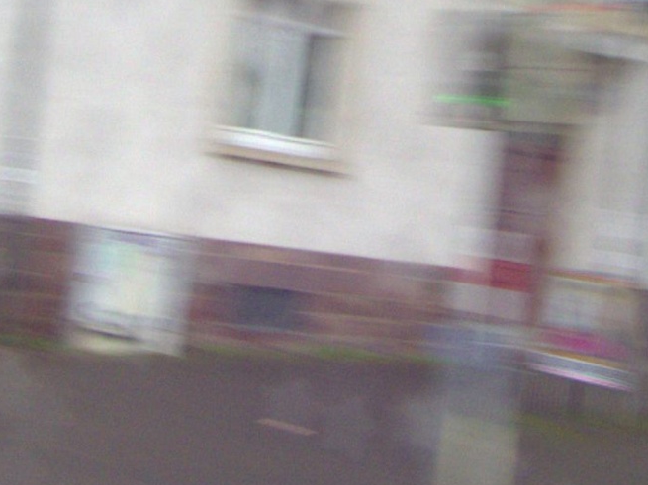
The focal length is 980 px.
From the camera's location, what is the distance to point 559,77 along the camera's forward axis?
16.4 ft

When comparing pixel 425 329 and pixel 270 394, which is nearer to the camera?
pixel 270 394

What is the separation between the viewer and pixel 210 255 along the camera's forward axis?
925 cm

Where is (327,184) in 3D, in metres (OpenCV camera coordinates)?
(0.05, -0.56, 9.86)

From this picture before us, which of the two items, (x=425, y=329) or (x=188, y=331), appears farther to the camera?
(x=425, y=329)

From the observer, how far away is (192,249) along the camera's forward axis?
9.17 m

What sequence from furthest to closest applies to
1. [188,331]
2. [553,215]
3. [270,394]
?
[553,215] → [188,331] → [270,394]

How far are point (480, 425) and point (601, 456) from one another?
253 cm

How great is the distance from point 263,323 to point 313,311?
516 millimetres

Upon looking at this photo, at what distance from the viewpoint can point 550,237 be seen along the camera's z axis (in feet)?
39.1

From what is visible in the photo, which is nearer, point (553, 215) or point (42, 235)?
point (42, 235)

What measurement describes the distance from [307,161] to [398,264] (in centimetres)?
147

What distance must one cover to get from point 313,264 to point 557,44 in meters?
5.10

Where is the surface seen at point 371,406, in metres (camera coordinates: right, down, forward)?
(0.39, 1.29, 7.97)

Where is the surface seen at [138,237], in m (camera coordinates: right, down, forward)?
(-1.62, -0.04, 8.53)

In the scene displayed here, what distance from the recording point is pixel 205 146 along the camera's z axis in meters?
9.20

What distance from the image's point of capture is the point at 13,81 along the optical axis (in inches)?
326

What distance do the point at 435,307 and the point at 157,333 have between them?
3180mm

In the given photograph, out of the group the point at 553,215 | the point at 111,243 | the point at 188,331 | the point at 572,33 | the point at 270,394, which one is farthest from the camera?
the point at 553,215

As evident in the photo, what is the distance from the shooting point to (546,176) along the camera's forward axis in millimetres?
11813

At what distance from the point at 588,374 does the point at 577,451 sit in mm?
955

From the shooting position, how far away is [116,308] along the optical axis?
8.49 meters

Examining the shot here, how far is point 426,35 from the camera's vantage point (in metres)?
10.2
